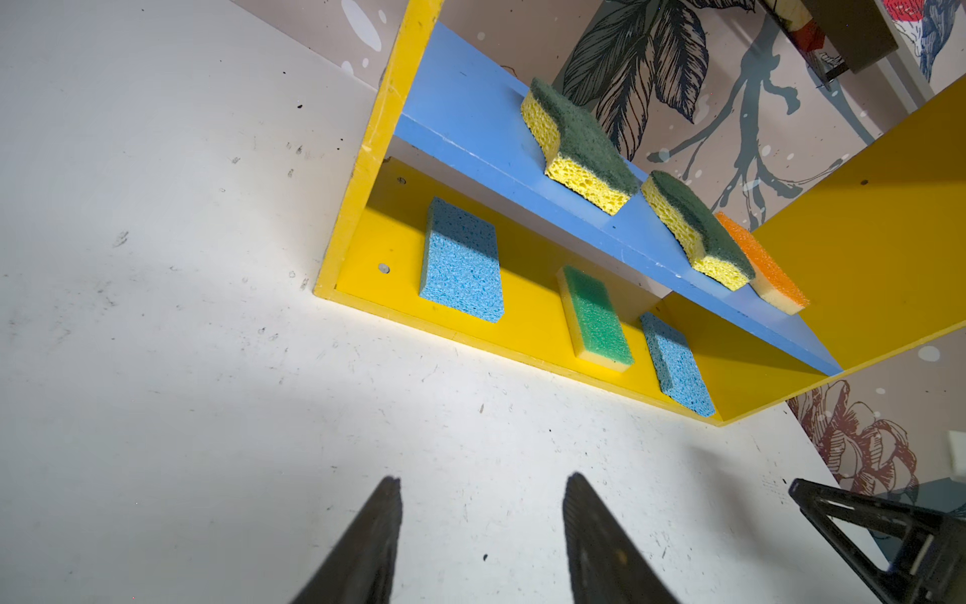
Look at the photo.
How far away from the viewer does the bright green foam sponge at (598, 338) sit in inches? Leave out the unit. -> 13.9
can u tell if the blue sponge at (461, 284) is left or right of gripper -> left
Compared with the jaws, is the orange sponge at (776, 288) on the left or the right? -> right
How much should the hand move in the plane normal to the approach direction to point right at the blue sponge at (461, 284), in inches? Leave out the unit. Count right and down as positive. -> (-0.5, 1.5)
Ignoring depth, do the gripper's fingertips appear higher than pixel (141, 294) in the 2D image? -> no
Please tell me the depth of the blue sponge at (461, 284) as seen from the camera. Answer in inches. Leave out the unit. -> 11.6
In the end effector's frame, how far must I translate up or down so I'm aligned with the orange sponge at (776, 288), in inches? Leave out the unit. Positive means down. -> 2.2
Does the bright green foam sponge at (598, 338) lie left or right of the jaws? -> right
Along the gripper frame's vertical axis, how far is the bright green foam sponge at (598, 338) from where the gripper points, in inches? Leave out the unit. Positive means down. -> 4.3
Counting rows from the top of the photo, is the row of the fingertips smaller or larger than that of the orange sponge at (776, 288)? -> larger
